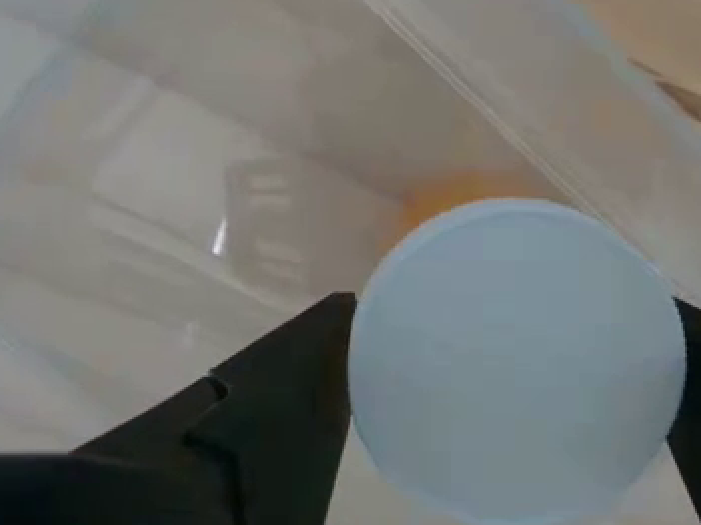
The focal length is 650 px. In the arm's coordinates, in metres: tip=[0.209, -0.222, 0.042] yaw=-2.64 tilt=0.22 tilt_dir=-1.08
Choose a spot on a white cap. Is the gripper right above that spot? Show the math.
White cap: at (384, 378)
Where the gripper would land: (511, 319)
Error right in the picture ≈ -0.019 m
Error up in the picture ≈ 0.001 m
Picture right, in the arm's axes = (cos(yaw), sin(yaw)) = (cos(-2.64), sin(-2.64)) = (-0.877, -0.481)
Picture up, in the arm's axes = (-sin(yaw), cos(yaw)) = (0.481, -0.877)
Move = error right × picture right + error up × picture up = -0.019 × (-0.877, -0.481) + 0.001 × (0.481, -0.877) = (0.017, 0.008) m
New position = tip + move = (0.209, -0.222) + (0.017, 0.008) = (0.226, -0.214) m
Distance to move = √(0.017² + 0.008²) = 0.019 m
Lined up (within 0.02 m)? 0.019 < 0.02, so yes
